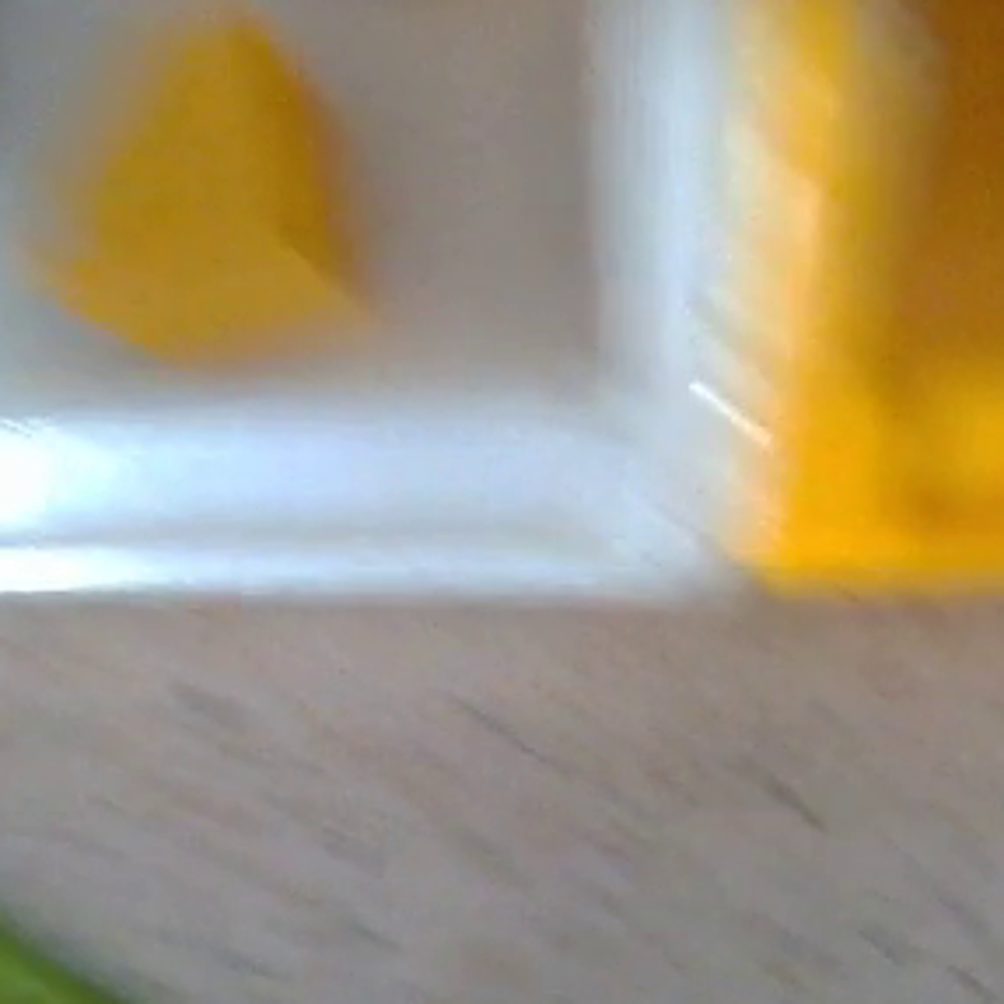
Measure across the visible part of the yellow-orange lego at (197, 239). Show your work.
Real span: about 3.8 cm
Edges: (165, 40), (217, 354)
Span in the image = sqrt((217 - 165)^2 + (354 - 40)^2) = 318 px
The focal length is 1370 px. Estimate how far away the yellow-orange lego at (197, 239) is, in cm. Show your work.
Distance from the camera = focal length * real span / span in the image = 1370 * 3.8 / 318 = 16.4 cm
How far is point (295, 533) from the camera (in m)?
0.16
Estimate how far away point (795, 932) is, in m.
0.18
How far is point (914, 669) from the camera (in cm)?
17.7
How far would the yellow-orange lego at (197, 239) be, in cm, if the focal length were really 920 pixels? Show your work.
Distance from the camera = focal length * real span / span in the image = 920 * 3.8 / 318 = 11.0 cm
